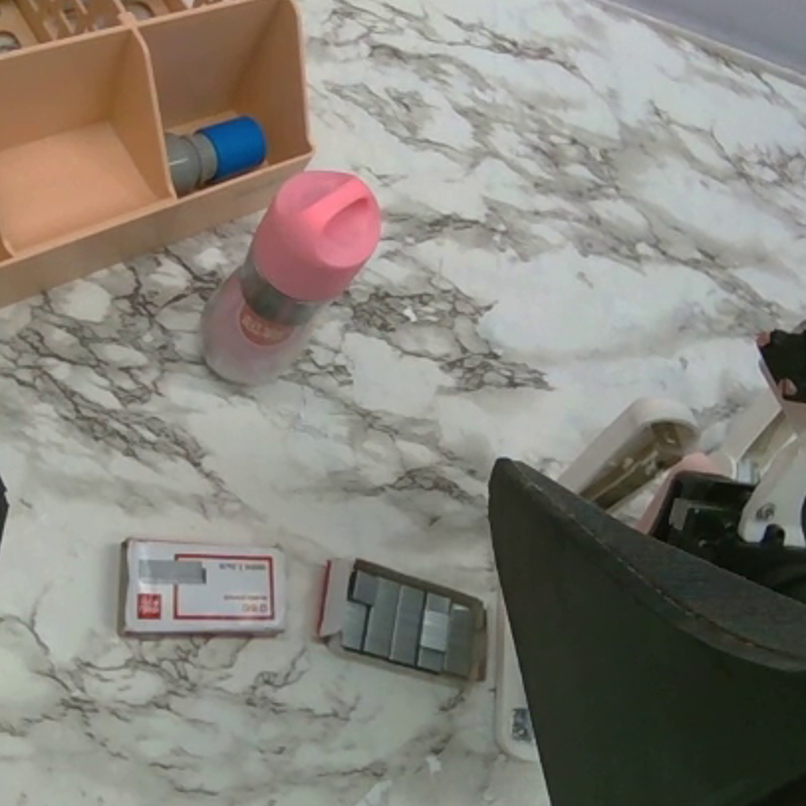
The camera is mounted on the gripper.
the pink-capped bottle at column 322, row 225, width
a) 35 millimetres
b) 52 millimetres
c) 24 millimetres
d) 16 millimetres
a) 35 millimetres

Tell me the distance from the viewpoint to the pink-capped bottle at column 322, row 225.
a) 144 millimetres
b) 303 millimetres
b) 303 millimetres

